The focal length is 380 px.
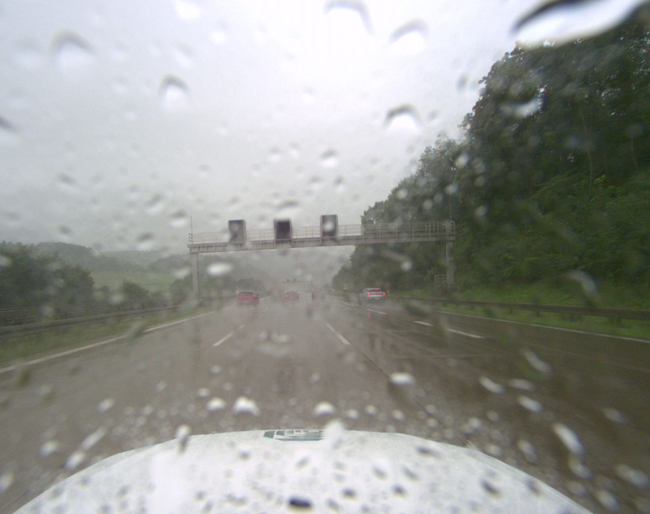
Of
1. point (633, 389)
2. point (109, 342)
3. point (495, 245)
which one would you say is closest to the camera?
point (633, 389)

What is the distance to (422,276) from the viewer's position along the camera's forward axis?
44.7 m

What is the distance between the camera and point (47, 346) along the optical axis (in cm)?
980

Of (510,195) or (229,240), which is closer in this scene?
(229,240)

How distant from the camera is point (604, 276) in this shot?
66.1 feet

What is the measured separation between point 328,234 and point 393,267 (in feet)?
77.1

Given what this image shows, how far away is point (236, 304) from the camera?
3228 centimetres

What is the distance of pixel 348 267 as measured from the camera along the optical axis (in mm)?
34009

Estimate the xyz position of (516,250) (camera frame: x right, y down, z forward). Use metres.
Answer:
(12.76, -0.32, 26.98)

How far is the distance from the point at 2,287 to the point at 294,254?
106ft

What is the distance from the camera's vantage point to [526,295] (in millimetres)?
24041

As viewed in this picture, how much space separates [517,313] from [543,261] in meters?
5.86

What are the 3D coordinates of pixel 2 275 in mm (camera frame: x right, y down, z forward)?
(-35792, 1952, 38082)

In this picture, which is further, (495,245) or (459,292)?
(459,292)

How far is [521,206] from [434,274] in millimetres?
10397

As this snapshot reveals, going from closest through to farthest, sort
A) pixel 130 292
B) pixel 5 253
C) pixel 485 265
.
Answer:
pixel 485 265
pixel 5 253
pixel 130 292

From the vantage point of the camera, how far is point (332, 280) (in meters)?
34.0

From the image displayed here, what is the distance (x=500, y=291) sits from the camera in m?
28.0

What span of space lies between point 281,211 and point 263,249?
12.1ft

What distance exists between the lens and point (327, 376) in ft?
21.6

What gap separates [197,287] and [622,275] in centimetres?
2934

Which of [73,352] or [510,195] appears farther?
[510,195]

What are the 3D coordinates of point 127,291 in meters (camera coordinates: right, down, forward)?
(-40.09, 6.86, 71.51)
